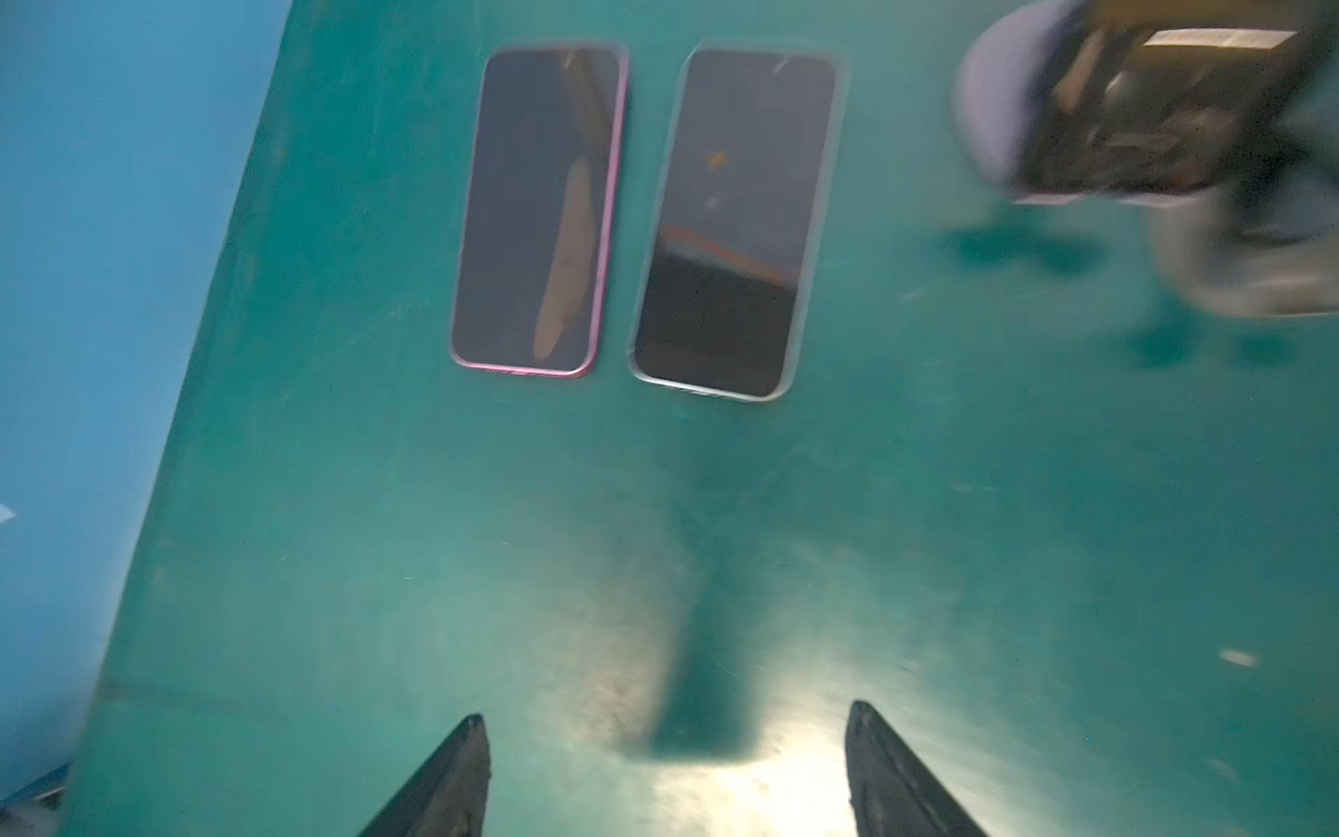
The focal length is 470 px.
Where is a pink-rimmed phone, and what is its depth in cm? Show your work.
Location: (555, 88)
Edges: (520, 373), (559, 44)
Apparent size = √((559 − 520)² + (373 − 44)²) = 331 px
Real size ≈ 15.4 cm
Distance from the camera = focal length × real size ÷ apparent size = 470 × 15.4 ÷ 331 = 21.9 cm
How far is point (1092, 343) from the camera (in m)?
0.19
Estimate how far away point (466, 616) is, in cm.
21.6
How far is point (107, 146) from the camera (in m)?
0.22
